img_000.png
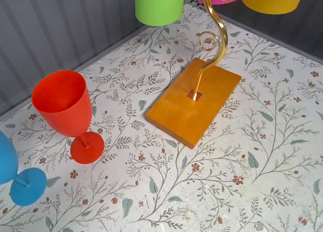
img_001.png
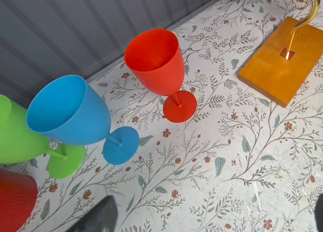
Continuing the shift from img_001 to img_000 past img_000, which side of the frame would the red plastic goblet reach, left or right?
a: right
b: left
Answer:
b
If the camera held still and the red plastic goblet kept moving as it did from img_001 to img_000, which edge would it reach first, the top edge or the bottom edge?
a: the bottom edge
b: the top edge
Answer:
a
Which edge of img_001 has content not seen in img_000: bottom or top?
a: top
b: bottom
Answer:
b
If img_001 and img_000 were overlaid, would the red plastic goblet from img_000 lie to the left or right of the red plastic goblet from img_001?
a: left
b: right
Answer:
a
